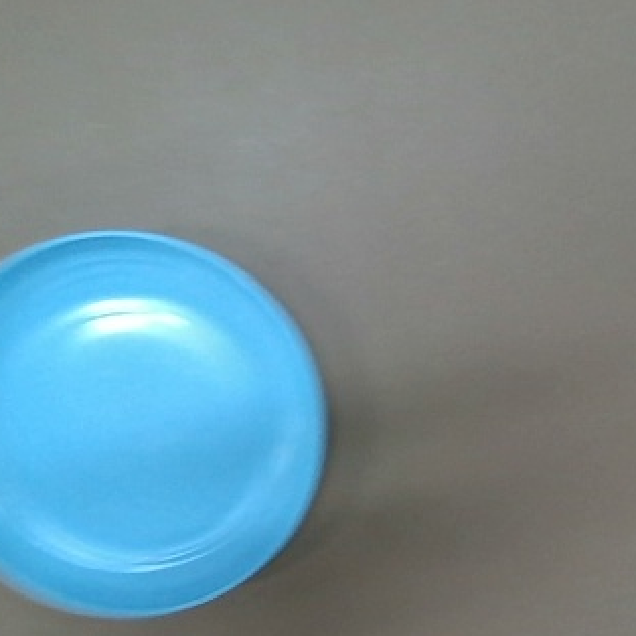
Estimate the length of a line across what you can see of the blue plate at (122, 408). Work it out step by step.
Real size ≈ 19.7 cm
Opposite edges: (119, 233), (119, 616)
Apparent size = 616 - 233 = 383 px
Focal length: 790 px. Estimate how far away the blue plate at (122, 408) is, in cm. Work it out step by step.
Depth = focal length × real size / apparent size = 790 × 19.7 / 383 = 40.6 cm
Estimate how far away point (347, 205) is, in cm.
40.7
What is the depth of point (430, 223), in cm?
41.3
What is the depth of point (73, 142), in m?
0.389
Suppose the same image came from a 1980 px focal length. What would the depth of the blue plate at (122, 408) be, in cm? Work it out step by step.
Depth = focal length × real size / apparent size = 1980 × 19.7 / 383 = 101.8 cm
